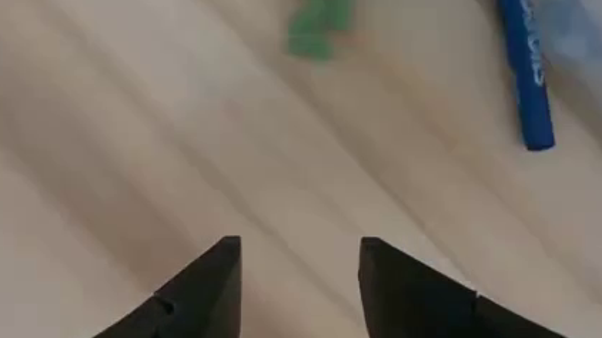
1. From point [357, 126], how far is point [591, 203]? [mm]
The straight-line distance between point [357, 126] and point [591, 203] is 77 mm.
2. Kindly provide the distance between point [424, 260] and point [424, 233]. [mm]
Taking depth into account, point [424, 260] and point [424, 233] are 10 mm apart.
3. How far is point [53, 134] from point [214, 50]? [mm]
As the crow flies, point [53, 134] to point [214, 50] is 64 mm.
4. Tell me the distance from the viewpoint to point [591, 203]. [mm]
The z-distance from the camera to point [591, 203] is 152 mm.
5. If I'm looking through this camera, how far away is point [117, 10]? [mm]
The distance between the lens and point [117, 10] is 142 mm.
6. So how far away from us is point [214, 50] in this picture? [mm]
Point [214, 50] is at a depth of 144 mm.
